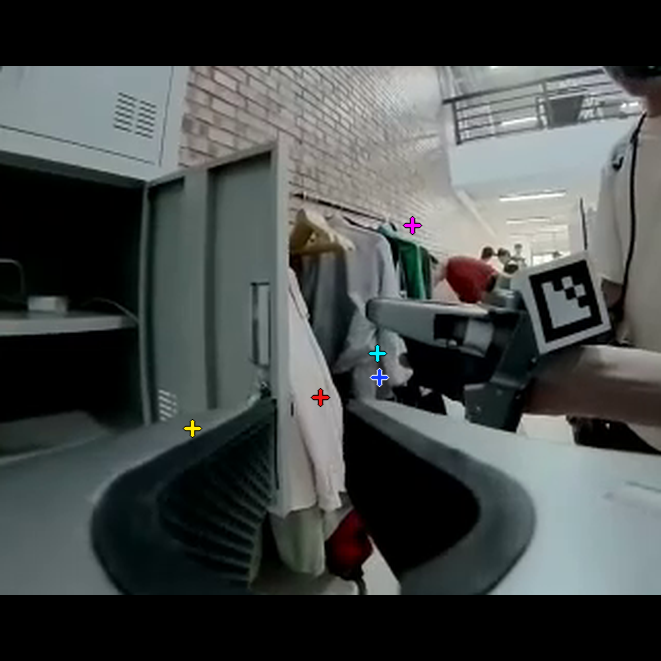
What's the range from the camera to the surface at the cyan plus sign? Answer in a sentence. The surface at the cyan plus sign is at a depth of 1136 millimeters.
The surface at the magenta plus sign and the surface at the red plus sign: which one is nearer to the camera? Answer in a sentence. Between the surface at the magenta plus sign and the surface at the red plus sign, the one more in the foreground is the surface at the red plus sign.
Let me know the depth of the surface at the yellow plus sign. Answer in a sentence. The camera sees the surface at the yellow plus sign at a depth of 66 millimeters.
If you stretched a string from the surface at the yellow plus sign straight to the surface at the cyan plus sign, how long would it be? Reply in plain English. Straight-line distance, the surface at the yellow plus sign to the surface at the cyan plus sign: 1090 millimeters.
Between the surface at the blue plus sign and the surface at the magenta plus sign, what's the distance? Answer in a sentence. As the crow flies, the surface at the blue plus sign to the surface at the magenta plus sign is 1596 millimeters.
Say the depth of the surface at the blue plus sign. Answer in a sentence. The distance between the camera and the surface at the blue plus sign comes out to 1161 millimeters.
